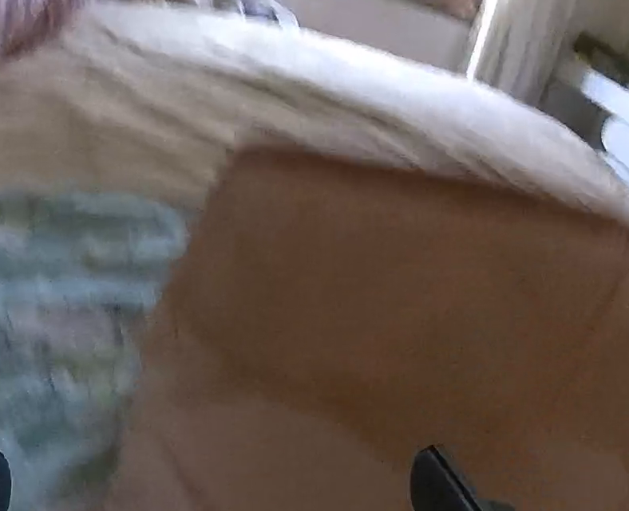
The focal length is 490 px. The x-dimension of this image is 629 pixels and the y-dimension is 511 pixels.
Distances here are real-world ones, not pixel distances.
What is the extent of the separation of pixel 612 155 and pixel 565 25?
875 millimetres

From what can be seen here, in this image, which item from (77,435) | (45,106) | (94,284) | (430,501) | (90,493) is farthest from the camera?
(45,106)

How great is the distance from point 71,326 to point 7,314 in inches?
1.85

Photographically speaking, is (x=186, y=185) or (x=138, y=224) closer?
(x=138, y=224)

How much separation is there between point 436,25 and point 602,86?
3.123 ft

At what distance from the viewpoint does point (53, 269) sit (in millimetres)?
322

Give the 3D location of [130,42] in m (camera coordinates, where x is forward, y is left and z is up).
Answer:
(0.903, 0.354, 0.454)

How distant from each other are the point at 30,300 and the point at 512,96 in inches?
110.27

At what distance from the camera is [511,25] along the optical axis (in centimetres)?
231.5

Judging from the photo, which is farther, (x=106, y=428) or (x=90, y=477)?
(x=106, y=428)

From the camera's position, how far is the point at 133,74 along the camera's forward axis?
0.718m

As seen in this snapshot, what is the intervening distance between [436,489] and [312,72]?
96.2cm

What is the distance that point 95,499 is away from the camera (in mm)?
202

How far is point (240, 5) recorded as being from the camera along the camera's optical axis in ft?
6.866

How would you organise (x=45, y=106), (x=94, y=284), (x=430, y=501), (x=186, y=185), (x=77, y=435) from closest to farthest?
(x=430, y=501) < (x=77, y=435) < (x=94, y=284) < (x=186, y=185) < (x=45, y=106)

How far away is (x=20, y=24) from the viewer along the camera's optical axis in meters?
0.631

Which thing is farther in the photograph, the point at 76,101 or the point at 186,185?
the point at 76,101

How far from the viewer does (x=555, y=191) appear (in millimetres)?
812

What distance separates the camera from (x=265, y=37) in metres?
1.224

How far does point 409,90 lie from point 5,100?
0.845m

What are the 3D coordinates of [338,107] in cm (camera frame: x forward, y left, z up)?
(80.1, -4.6, 24.8)

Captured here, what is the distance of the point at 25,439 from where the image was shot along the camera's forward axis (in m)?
0.214

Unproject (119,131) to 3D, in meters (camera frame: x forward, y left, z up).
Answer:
(0.526, 0.218, 0.149)
